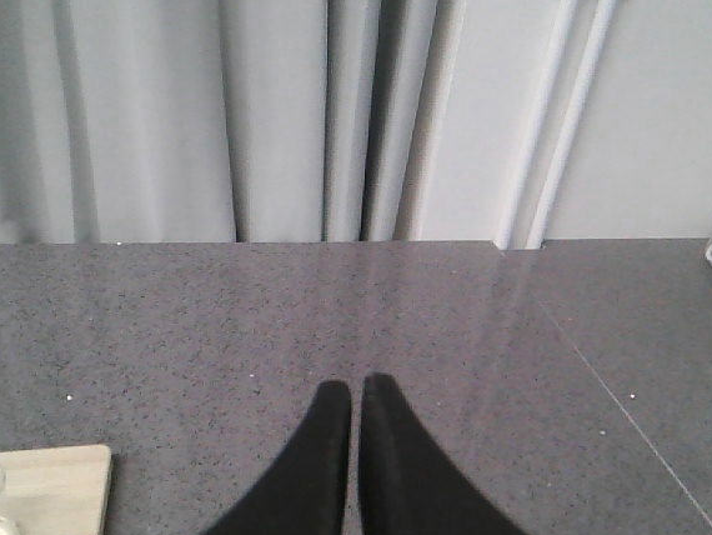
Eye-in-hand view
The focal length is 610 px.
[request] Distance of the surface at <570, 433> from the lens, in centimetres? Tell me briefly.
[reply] Maybe 55.5 cm.
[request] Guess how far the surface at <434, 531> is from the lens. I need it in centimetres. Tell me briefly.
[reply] I'd estimate 6.9 cm.
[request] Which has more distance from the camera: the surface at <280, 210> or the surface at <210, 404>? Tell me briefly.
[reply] The surface at <280, 210>, I'd say.
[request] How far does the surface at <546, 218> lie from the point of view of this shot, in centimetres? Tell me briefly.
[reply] It's roughly 82.2 cm from the lens.
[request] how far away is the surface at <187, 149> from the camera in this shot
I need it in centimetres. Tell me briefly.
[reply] Roughly 69.6 cm.
